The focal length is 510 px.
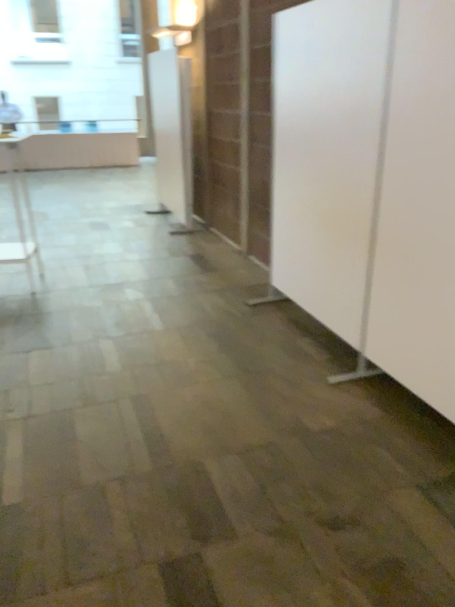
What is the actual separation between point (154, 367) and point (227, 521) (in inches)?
49.5

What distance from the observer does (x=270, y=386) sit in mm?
2783

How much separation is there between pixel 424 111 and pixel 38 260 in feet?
12.0

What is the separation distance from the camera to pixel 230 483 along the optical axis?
2.08 meters

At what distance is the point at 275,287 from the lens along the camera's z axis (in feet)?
12.8

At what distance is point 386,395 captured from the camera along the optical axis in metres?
2.68

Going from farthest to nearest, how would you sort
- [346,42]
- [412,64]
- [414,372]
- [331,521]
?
1. [346,42]
2. [414,372]
3. [412,64]
4. [331,521]

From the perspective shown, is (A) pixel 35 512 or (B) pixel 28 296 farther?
(B) pixel 28 296

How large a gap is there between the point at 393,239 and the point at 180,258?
283cm

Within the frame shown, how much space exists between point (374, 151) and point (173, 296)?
2.07 m

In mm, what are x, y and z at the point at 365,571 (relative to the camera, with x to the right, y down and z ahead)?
(451, 891, 1689)

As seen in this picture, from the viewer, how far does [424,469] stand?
2146 millimetres

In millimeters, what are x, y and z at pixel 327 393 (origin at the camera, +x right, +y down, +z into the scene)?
(522, 487, 2707)

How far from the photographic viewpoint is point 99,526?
1883 mm

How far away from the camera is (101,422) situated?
2.49 m

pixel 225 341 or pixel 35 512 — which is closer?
pixel 35 512

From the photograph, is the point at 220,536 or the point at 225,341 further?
the point at 225,341

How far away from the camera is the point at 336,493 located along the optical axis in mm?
2027

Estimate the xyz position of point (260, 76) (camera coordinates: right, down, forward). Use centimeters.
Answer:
(27, -187, 422)

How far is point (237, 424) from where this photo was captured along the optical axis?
246cm

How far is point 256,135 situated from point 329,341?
2114 mm

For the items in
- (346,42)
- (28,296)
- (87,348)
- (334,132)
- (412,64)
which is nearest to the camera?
(412,64)

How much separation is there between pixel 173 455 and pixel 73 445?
0.46m
